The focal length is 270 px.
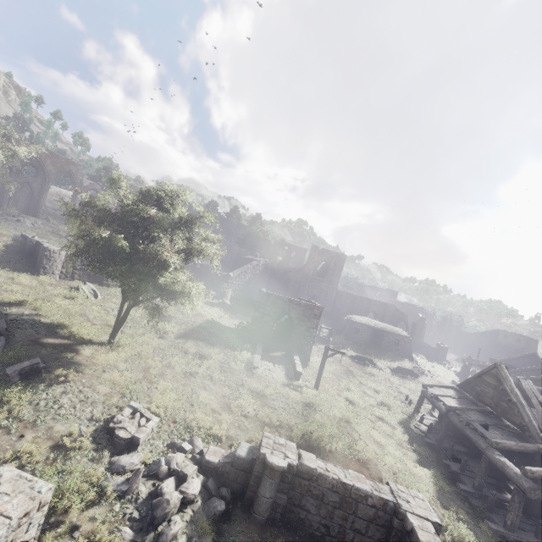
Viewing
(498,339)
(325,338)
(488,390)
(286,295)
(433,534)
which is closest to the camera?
(433,534)

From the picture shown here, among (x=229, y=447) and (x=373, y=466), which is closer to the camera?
(x=229, y=447)

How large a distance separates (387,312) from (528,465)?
31.2 meters

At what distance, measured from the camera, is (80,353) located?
45.1ft

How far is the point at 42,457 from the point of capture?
8.22m

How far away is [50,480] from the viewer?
24.0 ft

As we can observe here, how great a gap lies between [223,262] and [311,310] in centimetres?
3092

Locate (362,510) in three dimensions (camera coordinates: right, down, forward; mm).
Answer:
(2984, 7842, 8883)

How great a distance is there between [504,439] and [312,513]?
12.6 m

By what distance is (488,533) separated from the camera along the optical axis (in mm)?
11445

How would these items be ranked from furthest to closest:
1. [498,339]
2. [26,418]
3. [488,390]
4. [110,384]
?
[498,339] → [488,390] → [110,384] → [26,418]

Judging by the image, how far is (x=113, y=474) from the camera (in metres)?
8.30

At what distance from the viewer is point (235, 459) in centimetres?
938

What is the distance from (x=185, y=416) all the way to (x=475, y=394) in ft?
67.5

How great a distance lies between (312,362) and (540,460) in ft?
53.1

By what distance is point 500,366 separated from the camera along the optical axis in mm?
18047

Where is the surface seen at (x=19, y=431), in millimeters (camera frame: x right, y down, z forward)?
(-8142, 5186, 8758)

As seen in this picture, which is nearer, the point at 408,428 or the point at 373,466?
the point at 373,466

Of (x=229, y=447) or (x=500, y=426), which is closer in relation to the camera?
(x=229, y=447)

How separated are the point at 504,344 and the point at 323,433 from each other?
77603 mm

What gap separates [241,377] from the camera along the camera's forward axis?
1719cm

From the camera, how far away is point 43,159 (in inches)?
1515

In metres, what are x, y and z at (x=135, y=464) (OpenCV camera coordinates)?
(-4.35, 6.23, 8.72)
